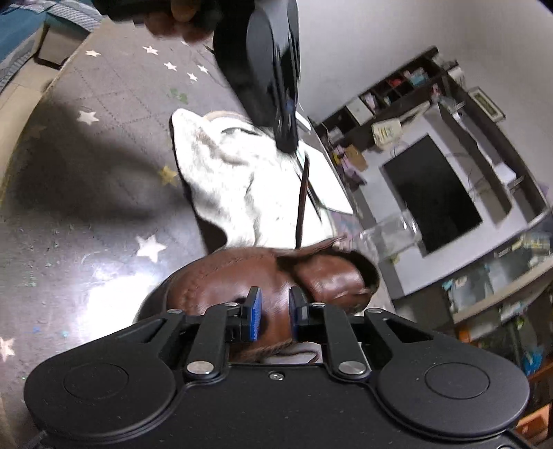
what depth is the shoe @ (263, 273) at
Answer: Roughly 18.0 centimetres
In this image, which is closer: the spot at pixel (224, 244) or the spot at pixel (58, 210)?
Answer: The spot at pixel (58, 210)
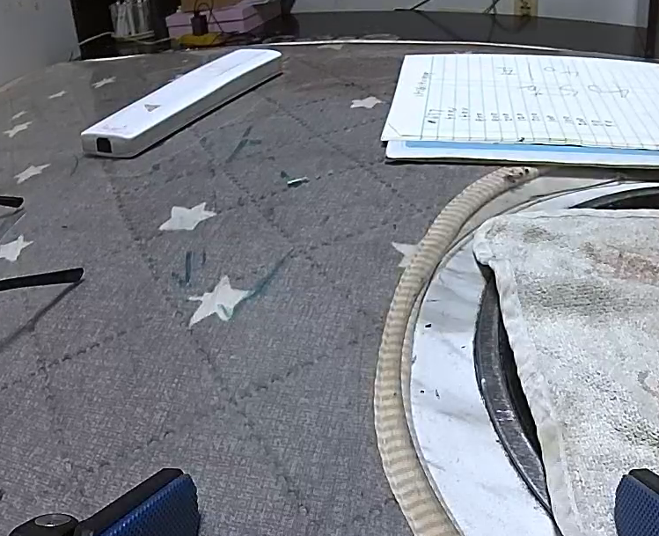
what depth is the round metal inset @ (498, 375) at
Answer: Roughly 18.0 centimetres
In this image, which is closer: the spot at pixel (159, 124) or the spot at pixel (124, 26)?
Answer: The spot at pixel (159, 124)
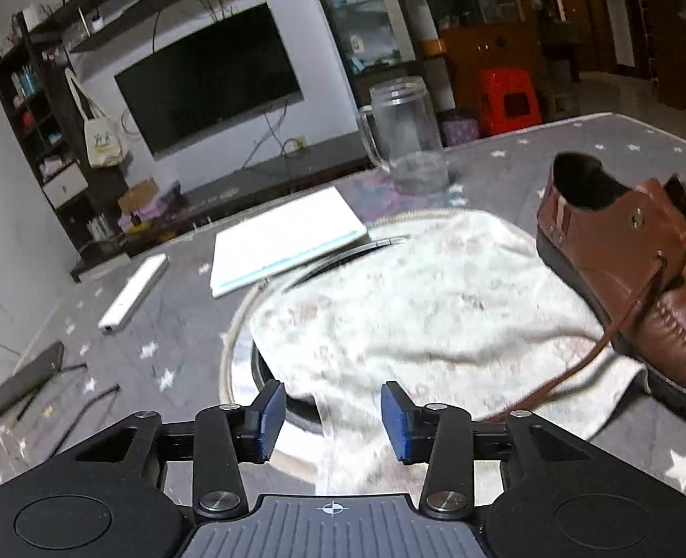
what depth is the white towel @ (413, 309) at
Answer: Roughly 29.9 centimetres
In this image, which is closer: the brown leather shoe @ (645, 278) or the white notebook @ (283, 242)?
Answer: The brown leather shoe
